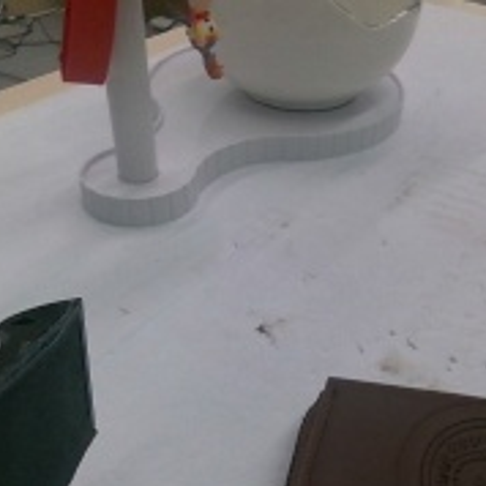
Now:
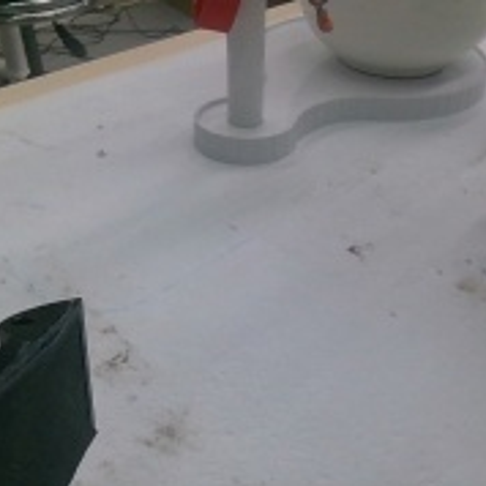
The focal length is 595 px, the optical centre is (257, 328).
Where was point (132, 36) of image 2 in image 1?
[46, 49]
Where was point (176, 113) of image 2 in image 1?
[63, 165]
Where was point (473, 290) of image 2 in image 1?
[398, 371]
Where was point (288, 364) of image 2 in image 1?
out of view
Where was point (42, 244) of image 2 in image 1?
out of view
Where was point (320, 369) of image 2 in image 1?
out of view
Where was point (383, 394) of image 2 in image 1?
out of view
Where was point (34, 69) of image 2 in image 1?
out of view
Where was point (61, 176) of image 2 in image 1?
out of view
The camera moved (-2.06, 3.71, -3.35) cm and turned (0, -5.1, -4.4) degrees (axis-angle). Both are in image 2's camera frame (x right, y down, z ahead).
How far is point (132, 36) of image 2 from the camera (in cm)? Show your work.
Same point in image 1: (46, 49)
Lens distortion: small
Corrected for the turn = (46, 49) rotated by (0, 5.1, 4.4) degrees = (125, 43)
Parallax in x = 125 - 132 = -7 px, too small to triangulate
Depth by eye ≈ 224.7 cm
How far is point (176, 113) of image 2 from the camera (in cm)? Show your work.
Same point in image 1: (63, 165)
Lens distortion: small
Corrected for the turn = (63, 165) rotated by (0, 5.1, 4.4) degrees = (133, 157)
Parallax in y = 157 - 113 = 44 px
Pixels from centre = 157 - 328 = -171 px
Depth = (focal length * move down - pixels from centre * move ahead) / parallax = (595 * 3.71 - (-171) * (-3.35)) / 44 = (2207.45 - 572.85) / 44 = 1634.6 / 44 = 37.1 cm
